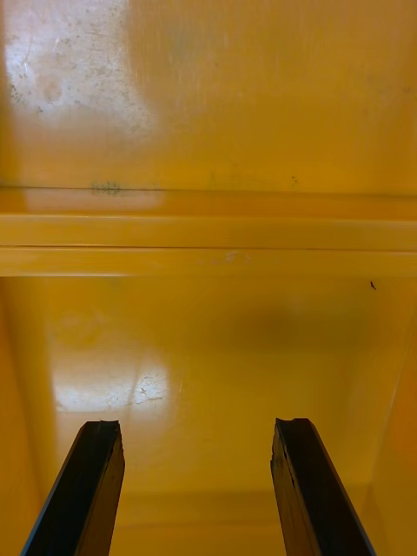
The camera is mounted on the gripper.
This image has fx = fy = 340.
Q: Next, the distance between the spot at pixel (x=306, y=347) and the doubled bin rims at (x=209, y=235). [inches] Use a full sentence.
A: Between the spot at pixel (x=306, y=347) and the doubled bin rims at (x=209, y=235), the distance is 5.8 in.
Q: Checking: how far is the spot at pixel (x=376, y=263) from my camera right now (inches)? Use a full sentence.
A: The spot at pixel (x=376, y=263) appears at a camera distance of 6.7 in.
Q: Which is further into the scene, the doubled bin rims at (x=209, y=235) or the spot at pixel (x=69, y=371)? Use a full sentence.
A: Given the doubled bin rims at (x=209, y=235) and the spot at pixel (x=69, y=371), the farther one from the lens is the spot at pixel (x=69, y=371).
